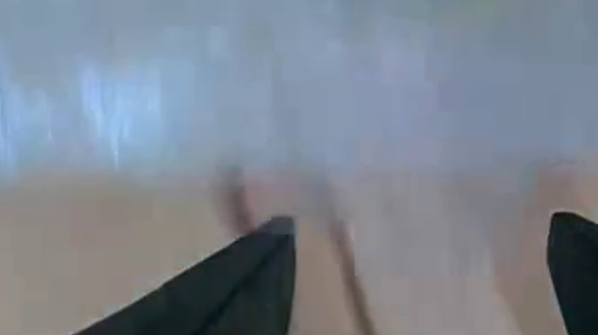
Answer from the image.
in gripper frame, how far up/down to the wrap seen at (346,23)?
2.1 cm up.
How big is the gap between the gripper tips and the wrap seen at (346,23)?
14.8 cm.
